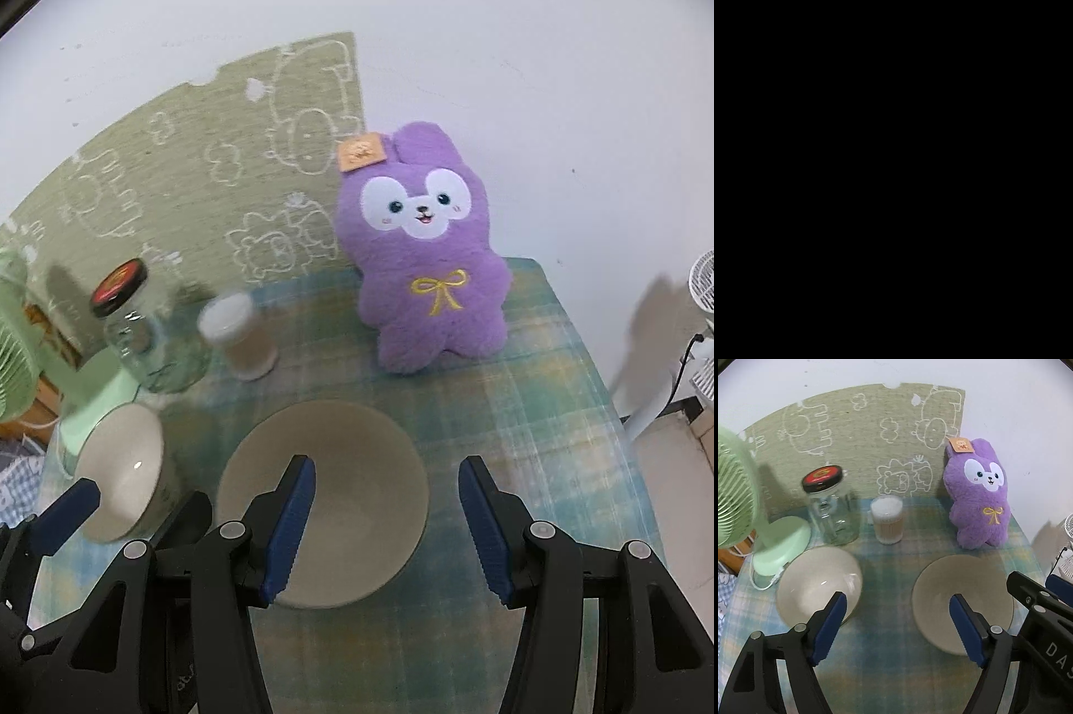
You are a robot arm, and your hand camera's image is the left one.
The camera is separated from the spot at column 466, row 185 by 25 centimetres.
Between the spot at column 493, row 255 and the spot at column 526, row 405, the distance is 13 centimetres.
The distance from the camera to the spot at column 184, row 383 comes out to 33 centimetres.
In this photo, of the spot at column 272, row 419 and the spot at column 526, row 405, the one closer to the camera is the spot at column 272, row 419.
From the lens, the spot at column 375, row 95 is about 25 centimetres away.
